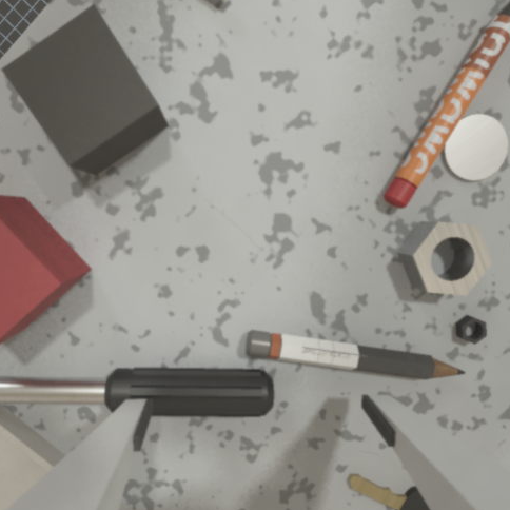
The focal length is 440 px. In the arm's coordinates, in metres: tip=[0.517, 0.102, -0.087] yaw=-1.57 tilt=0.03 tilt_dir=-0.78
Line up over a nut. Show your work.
Nut: pixel (477, 332)
Spot straight below the gripper: (256, 400)
Gap right in the picture ≈ 0.090 m
Gap up in the picture ≈ 0.019 m
Picture right, in the arm's axes = (cos(yaw), sin(yaw)) = (cos(-1.57), sin(-1.57)) = (0.001, -1.000)
Picture up, in the arm's axes = (-sin(yaw), cos(yaw)) = (1.000, 0.001)
Move = gap right × picture right + gap up × picture up = 0.090 × (0.001, -1.000) + 0.019 × (1.000, 0.001) = (0.019, -0.090) m
New position = tip + move = (0.517, 0.102) + (0.019, -0.090) = (0.536, 0.012) m
Distance to move = √(0.019² + (-0.090)²) = 0.092 m
Lined up to begin with (within 0.02 m)? 0.092 ≥ 0.02, so no
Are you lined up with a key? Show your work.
Key: pixel (404, 505)
Spot straight below the gripper: (256, 400)
Gap right in the picture ≈ 0.063 m
Gap up in the picture ≈ -0.055 m
Picture right, in the arm's axes = (cos(yaw), sin(yaw)) = (cos(-1.57), sin(-1.57)) = (0.001, -1.000)
Picture up, in the arm's axes = (-sin(yaw), cos(yaw)) = (1.000, 0.001)
Move = gap right × picture right + gap up × picture up = 0.063 × (0.001, -1.000) + (-0.055) × (1.000, 0.001) = (-0.055, -0.063) m
New position = tip + move = (0.517, 0.102) + (-0.055, -0.063) = (0.462, 0.039) m
Distance to move = √((-0.055)² + (-0.063)²) = 0.084 m
Lined up (within 0.02 m)? 0.084 ≥ 0.02, so no
